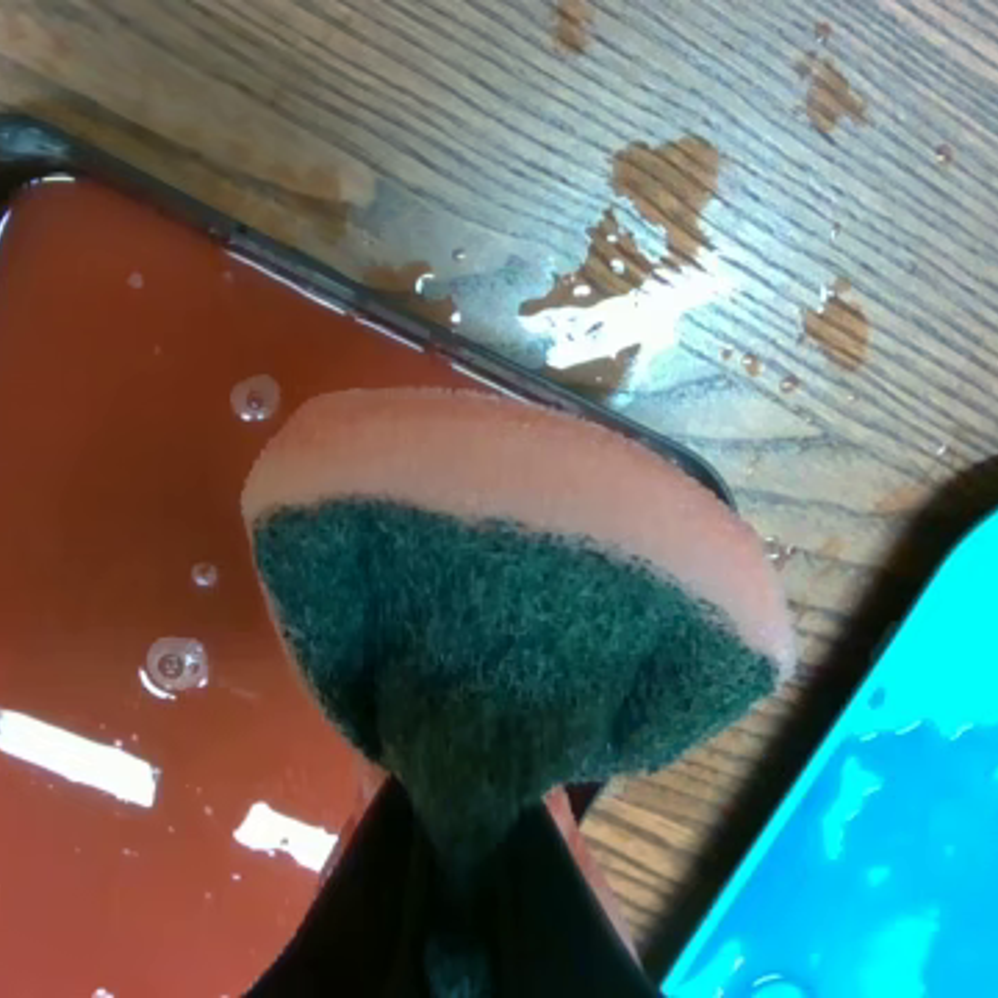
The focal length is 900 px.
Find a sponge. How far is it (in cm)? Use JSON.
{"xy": [519, 625], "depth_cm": 7.5}
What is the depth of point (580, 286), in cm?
21.9
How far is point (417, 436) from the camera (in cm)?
7.6
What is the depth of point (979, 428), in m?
0.237
